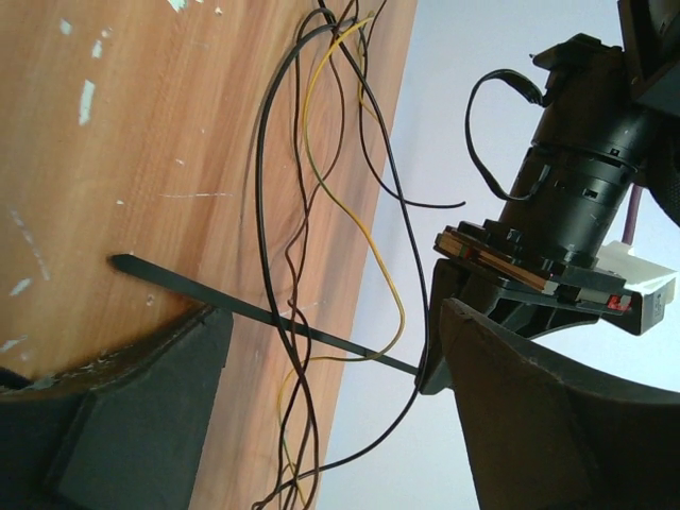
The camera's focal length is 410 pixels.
[request] how far is the hand from the white scratch at <27, 234> at the finger tips
I need it in centimetres.
[reply] The white scratch at <27, 234> is 9.2cm away.
[request] so is the small white scrap at <65, 26> left of the tool tip or what
Answer yes or no.
[reply] yes
[request] Please report the distance between the lens and the small white scrap at <65, 26>. I need it in centimetres.
[reply] The depth is 7.6cm.
